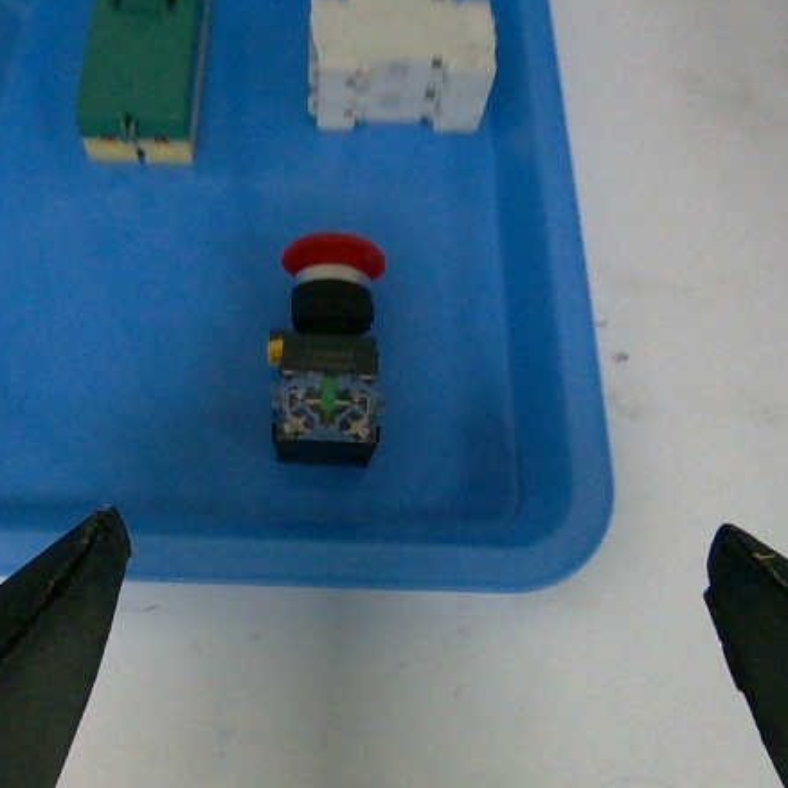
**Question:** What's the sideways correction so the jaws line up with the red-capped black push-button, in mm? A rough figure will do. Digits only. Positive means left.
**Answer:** 13

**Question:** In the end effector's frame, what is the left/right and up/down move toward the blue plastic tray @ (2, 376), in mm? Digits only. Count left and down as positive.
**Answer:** 133, 65

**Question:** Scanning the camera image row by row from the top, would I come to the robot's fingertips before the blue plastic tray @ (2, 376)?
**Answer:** no

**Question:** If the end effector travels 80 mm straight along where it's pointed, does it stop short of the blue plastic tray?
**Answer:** yes

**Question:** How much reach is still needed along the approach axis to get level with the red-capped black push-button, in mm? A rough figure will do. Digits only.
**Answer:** 124

